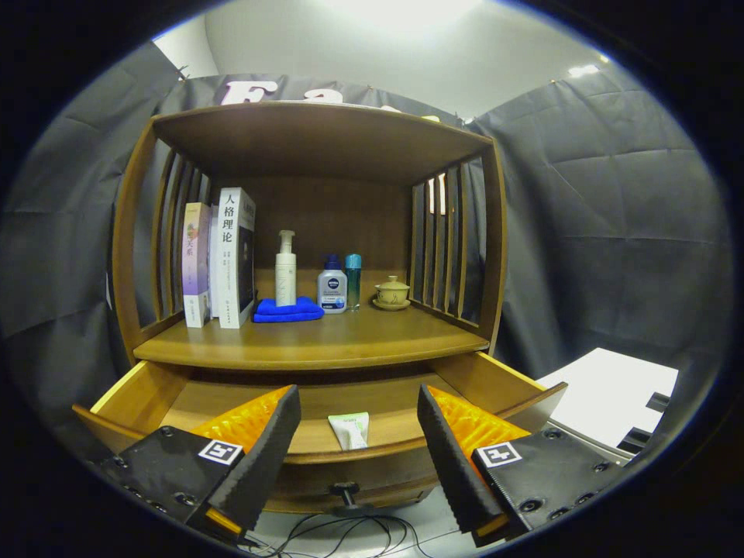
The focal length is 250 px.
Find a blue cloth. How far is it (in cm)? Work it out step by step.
Pixel: (304, 311)
Edges: (255, 311), (321, 307)
Span in the image = sqrt((321 - 255)^2 + (311 - 307)^2) = 66 px
Physical span ≈ 12.4 cm
Distance from the camera = focal length * physical span / span in the image = 250 * 12.4 / 66 = 47.0 cm
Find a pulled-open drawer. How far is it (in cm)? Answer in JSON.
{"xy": [166, 394], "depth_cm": 25.5}
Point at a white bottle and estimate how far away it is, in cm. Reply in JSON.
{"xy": [284, 258], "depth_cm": 49.1}
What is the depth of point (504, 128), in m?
1.039
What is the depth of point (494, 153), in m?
0.330
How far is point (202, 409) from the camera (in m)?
0.279
